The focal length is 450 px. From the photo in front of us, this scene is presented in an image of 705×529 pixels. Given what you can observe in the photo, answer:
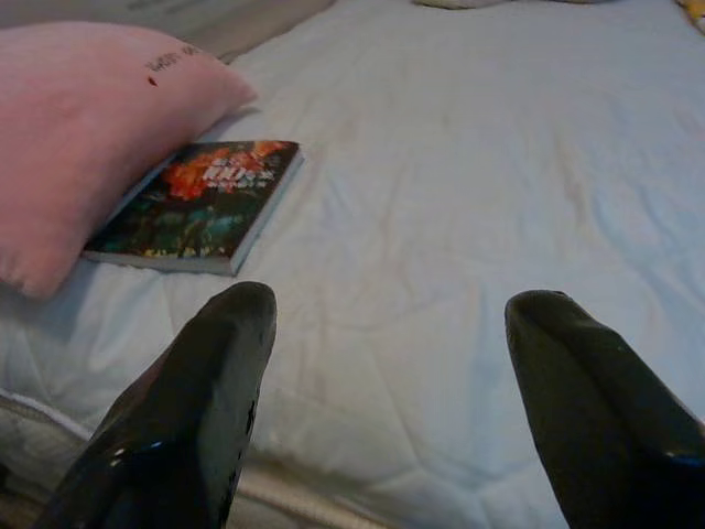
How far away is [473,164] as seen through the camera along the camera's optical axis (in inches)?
18.78

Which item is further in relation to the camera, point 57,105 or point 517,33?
point 517,33

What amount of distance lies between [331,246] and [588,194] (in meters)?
0.246

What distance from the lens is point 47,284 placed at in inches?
14.82

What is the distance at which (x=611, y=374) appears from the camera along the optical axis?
0.066 m

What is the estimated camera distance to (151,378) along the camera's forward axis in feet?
0.216

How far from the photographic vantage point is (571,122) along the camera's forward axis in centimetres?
52.9

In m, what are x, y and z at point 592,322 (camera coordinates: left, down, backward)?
(-0.043, 0.011, -0.081)

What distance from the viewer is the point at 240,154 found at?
1.682ft

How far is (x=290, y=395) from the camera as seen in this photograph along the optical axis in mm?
298

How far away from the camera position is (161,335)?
346 mm

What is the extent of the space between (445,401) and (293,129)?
1.377ft

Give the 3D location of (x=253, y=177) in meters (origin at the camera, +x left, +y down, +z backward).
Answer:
(0.107, -0.089, -0.468)

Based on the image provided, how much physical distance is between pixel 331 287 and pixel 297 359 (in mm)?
69

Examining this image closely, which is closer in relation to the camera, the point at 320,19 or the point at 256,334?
the point at 256,334

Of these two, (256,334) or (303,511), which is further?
(303,511)

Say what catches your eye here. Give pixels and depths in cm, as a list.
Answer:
- book (197, 204): 44.4 cm

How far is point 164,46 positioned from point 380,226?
0.359 m
